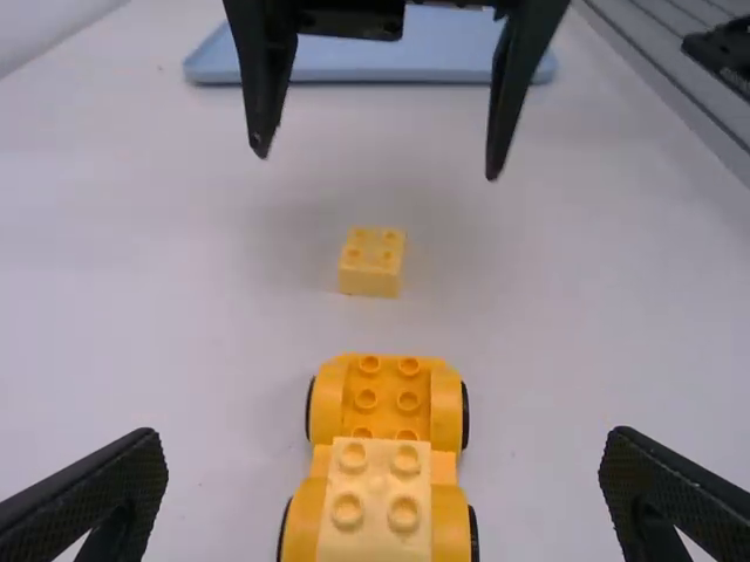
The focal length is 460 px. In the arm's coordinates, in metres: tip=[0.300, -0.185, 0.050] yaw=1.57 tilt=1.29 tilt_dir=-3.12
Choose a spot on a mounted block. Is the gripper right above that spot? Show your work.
Mounted block: pixel (377, 498)
Going straight down, the gripper lands at: (399, 534)
Offset right in the image ≈ -0.006 m
Offset up in the image ≈ 0.011 m
Image right, in the arm's axes = (cos(yaw), sin(yaw)) = (cos(1.57), sin(1.57)) = (0.001, 1.000)
Image up, in the arm's axes = (-sin(yaw), cos(yaw)) = (-1.000, 0.001)
Move = offset right * image right + offset up * image up = -0.006 * (0.001, 1.000) + 0.011 * (-1.000, 0.001) = (-0.011, -0.006) m
Target = tip + move = (0.300, -0.185) + (-0.011, -0.006) = (0.289, -0.191) m
Distance to move = sqrt((-0.011)^2 + (-0.006)^2) = 0.013 m
Lined up (within 0.02 m)? 0.013 < 0.02, so yes
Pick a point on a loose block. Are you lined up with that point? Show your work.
Loose block: pixel (372, 279)
Going straight down, the gripper lands at: (399, 534)
Offset right in the image ≈ -0.012 m
Offset up in the image ≈ 0.133 m
Image right, in the arm's axes = (cos(yaw), sin(yaw)) = (cos(1.57), sin(1.57)) = (0.001, 1.000)
Image up, in the arm's axes = (-sin(yaw), cos(yaw)) = (-1.000, 0.001)
Move = offset right * image right + offset up * image up = -0.012 * (0.001, 1.000) + 0.133 * (-1.000, 0.001) = (-0.133, -0.012) m
Target = tip + move = (0.300, -0.185) + (-0.133, -0.012) = (0.167, -0.197) m
Distance to move = sqrt((-0.133)^2 + (-0.012)^2) = 0.134 m
Lined up (within 0.02 m)? 0.134 >= 0.02, so no
